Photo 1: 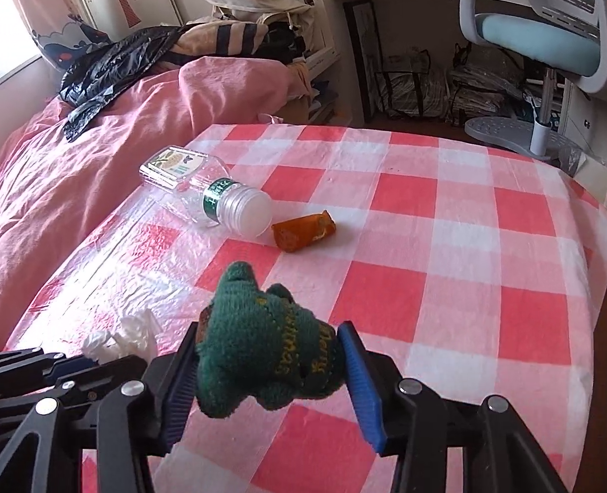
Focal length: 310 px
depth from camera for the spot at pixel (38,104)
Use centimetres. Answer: 89.4 cm
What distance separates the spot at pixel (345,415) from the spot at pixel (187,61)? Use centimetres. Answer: 76.4 cm
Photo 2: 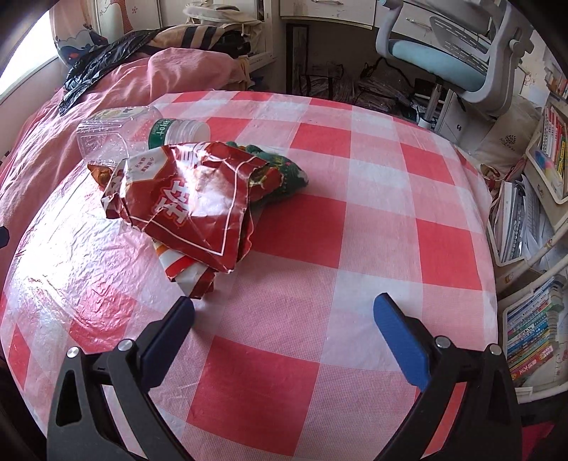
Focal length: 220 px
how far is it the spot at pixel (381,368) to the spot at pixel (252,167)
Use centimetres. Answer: 12.9 cm
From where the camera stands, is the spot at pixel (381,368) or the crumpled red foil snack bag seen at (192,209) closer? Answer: the spot at pixel (381,368)
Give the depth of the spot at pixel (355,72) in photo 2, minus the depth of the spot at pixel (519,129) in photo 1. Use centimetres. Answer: 32.6 cm
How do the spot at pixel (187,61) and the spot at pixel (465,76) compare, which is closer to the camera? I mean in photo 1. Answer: the spot at pixel (187,61)
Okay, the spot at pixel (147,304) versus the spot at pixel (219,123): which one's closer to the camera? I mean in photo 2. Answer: the spot at pixel (147,304)
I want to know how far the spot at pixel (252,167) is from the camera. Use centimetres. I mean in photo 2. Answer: 11.7 cm
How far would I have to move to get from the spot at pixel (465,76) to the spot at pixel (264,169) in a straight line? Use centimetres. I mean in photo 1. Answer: 117.9 cm
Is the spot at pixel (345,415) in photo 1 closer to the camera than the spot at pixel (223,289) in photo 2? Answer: nope
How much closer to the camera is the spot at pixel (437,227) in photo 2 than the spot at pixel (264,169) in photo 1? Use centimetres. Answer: 18.9 cm
